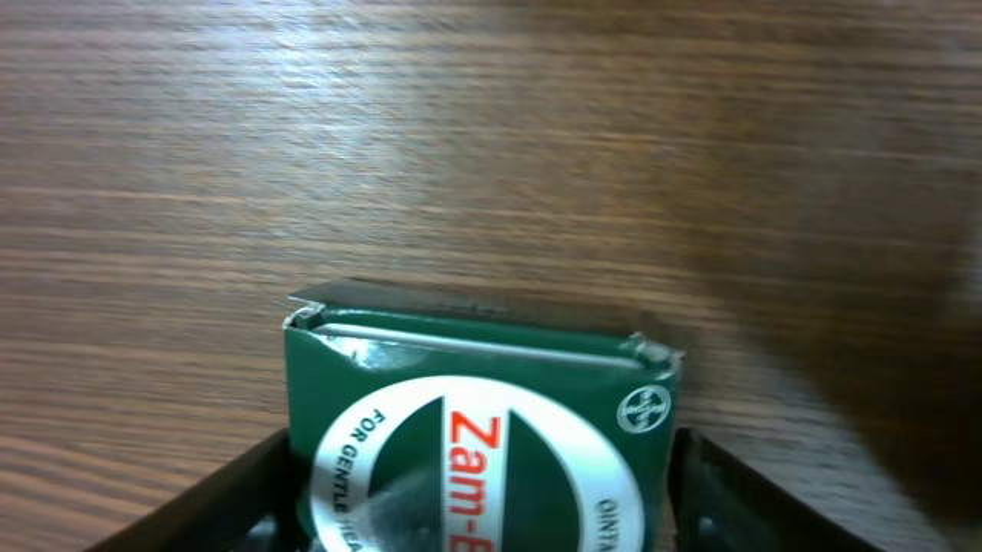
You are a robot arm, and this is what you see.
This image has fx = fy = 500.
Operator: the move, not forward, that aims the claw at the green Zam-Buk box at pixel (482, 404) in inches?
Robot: 0.0 left, 0.9 up
